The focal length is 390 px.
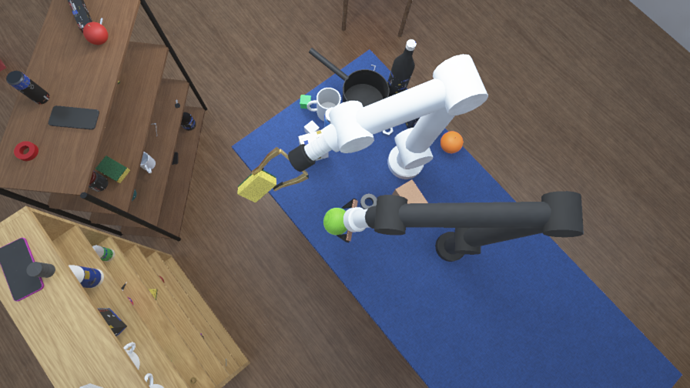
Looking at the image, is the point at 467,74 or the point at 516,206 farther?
the point at 467,74

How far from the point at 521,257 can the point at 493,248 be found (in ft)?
0.34

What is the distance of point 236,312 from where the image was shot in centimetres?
208.8

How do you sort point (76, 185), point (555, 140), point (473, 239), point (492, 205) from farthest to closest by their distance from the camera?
point (555, 140)
point (76, 185)
point (473, 239)
point (492, 205)

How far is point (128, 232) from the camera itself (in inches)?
84.81

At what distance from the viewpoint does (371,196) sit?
1.39 m

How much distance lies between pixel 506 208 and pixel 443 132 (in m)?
0.69

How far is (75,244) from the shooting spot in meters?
1.28

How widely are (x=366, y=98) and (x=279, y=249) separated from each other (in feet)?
3.48

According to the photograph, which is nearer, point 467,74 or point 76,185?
point 467,74

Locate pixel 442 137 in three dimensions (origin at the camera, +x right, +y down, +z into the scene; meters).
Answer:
(0.360, -0.209, 1.442)

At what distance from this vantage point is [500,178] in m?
2.39

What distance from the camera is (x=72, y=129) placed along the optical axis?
1.36 meters

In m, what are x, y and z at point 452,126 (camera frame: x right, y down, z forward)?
(0.679, -0.426, 2.468)

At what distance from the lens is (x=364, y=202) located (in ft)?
4.54

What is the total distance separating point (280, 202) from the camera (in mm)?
1385

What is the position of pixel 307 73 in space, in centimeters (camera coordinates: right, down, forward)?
(-24.0, -77.5, 251.0)

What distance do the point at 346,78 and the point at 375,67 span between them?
0.19 m

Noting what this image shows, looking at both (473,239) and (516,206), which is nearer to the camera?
(516,206)

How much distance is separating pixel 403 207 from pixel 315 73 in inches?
70.96

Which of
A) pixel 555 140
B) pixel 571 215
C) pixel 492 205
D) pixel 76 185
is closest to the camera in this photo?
pixel 571 215

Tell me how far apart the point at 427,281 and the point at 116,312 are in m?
1.01

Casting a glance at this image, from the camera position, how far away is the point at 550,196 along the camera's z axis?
83.7cm
